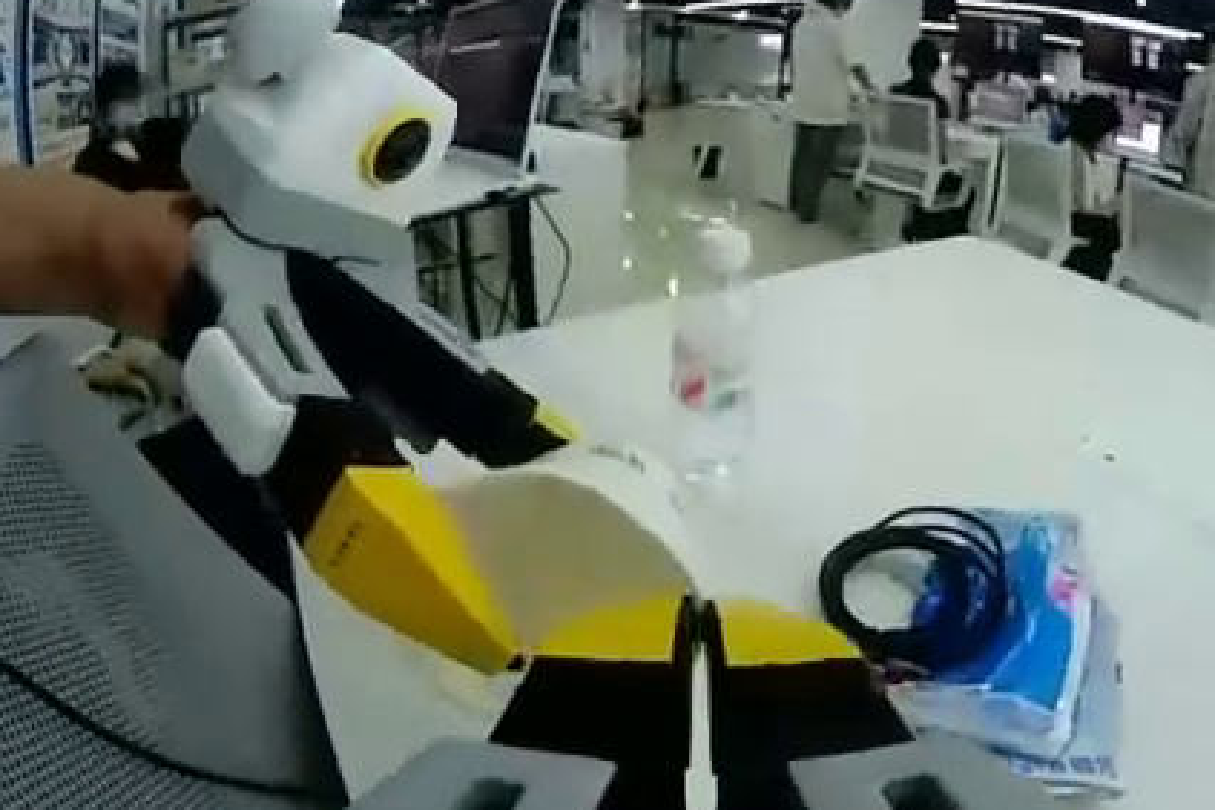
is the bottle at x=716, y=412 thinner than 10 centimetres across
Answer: yep
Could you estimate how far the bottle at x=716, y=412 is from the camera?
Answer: It's 39.4 centimetres away.
